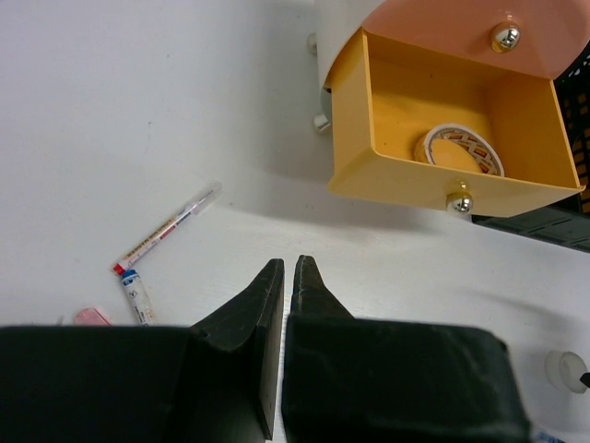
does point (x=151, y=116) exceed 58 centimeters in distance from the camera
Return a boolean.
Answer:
False
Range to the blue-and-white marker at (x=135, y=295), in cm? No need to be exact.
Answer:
32 centimeters
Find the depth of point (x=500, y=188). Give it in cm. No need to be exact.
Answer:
31 centimeters
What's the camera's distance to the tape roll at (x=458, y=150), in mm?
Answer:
382 millimeters
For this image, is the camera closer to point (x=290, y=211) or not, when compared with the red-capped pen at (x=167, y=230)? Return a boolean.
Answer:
False
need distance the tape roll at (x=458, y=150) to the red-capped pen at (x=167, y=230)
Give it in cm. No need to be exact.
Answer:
31 centimeters
